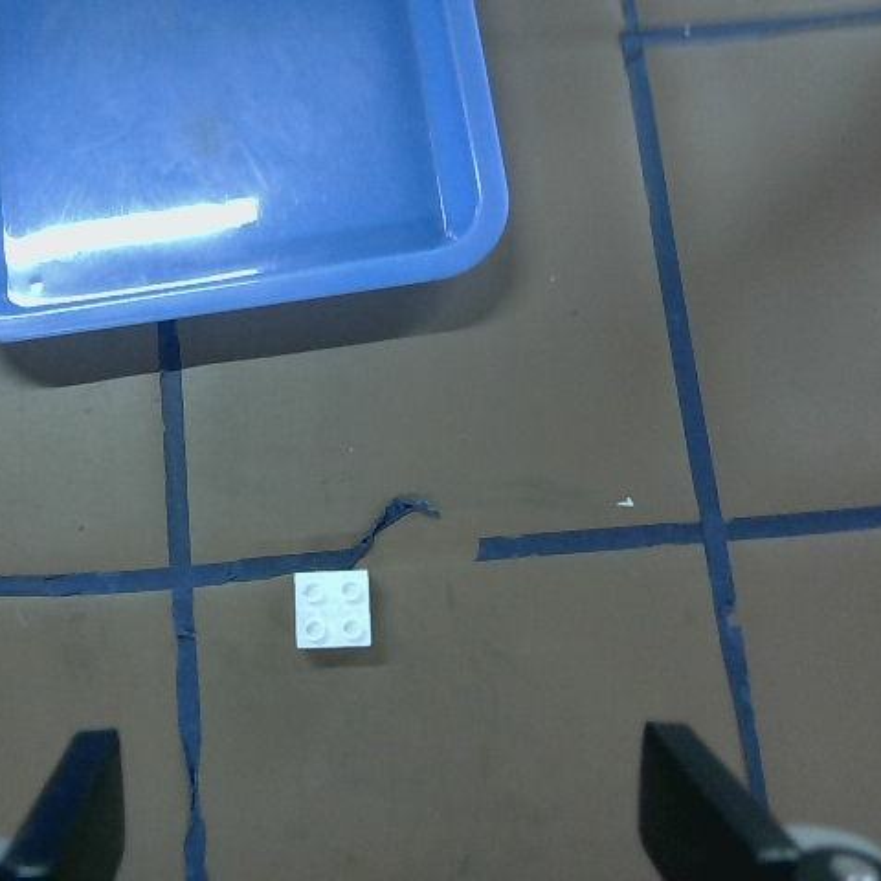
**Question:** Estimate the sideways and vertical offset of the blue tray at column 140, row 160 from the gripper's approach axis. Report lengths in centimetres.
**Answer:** Left by 9.9 centimetres / up by 16.6 centimetres.

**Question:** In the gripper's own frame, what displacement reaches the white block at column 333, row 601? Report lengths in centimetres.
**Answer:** Left by 0.4 centimetres / down by 3.3 centimetres / forward by 20.0 centimetres.

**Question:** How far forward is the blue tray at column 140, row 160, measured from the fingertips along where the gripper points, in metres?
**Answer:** 0.283 metres.

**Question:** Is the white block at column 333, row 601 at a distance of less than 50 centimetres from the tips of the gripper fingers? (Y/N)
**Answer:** Y.

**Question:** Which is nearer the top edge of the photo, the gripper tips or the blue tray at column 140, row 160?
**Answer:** The blue tray at column 140, row 160.

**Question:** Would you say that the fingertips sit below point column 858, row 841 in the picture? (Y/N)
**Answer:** N.

